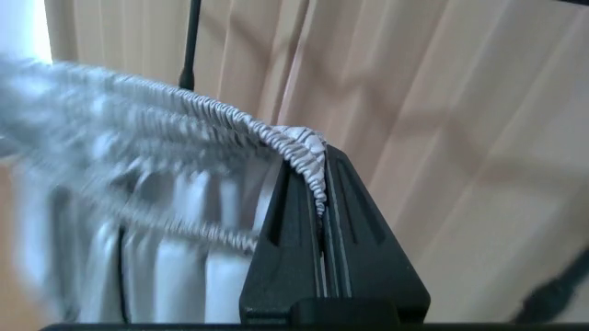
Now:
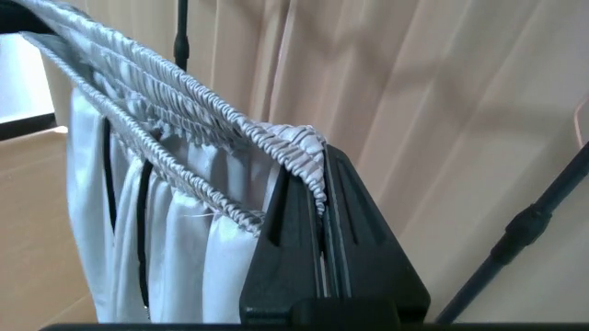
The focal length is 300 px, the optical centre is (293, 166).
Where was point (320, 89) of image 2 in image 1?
[324, 129]
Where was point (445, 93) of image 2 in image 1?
[453, 142]
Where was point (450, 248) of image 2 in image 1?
[455, 304]
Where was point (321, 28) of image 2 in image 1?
[328, 70]
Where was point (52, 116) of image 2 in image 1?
hidden
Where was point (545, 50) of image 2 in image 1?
[557, 106]
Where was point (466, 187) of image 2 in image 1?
[473, 239]
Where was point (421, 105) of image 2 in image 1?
[427, 152]
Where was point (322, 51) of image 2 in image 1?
[328, 92]
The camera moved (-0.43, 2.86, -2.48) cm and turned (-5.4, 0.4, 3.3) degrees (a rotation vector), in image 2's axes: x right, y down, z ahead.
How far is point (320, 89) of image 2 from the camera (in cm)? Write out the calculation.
Match in image 1: (324, 129)
Lens distortion: small
Without the rotation = (324, 129) rotated by (5.4, -0.4, -3.3) degrees = (319, 98)
Shift in y = 98 - 89 = 9 px, too small to triangulate
Depth by eye: about 75.7 cm
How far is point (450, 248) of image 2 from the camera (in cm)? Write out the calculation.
Match in image 1: (455, 304)
Lens distortion: small
Without the rotation = (455, 304) rotated by (5.4, -0.4, -3.3) degrees = (453, 262)
Shift in y = 262 - 248 = 14 px
Pixels from centre = 262 - 166 = 96 px
Depth = (focal length * move down - pixels from centre * move ahead) / shift = (300 * 2.86 - 96 * (-2.48)) / 14 = (858 - (-238.08)) / 14 = 1096.08 / 14 = 78.3 cm
